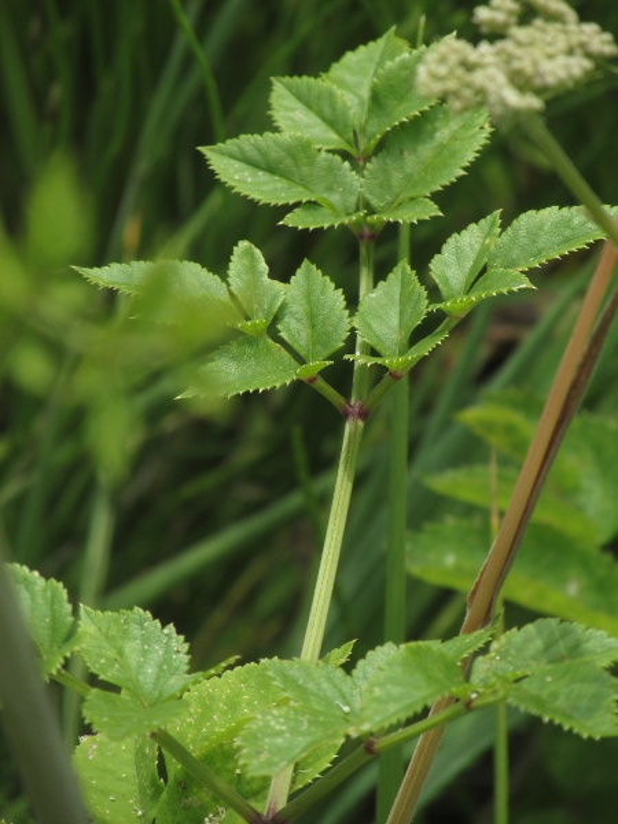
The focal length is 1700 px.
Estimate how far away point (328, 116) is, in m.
0.47
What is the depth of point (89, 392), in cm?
29.1
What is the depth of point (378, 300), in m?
0.43
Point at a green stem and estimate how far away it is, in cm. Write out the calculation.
Location: (335, 511)
Edge pixels: (269, 816), (372, 243)
Span in pixels = sqrt((372 - 269)**2 + (816 - 243)**2) = 582 px
Physical span ~ 14.1 cm
Depth = focal length * physical span / span in pixels = 1700 * 14.1 / 582 = 41.2 cm
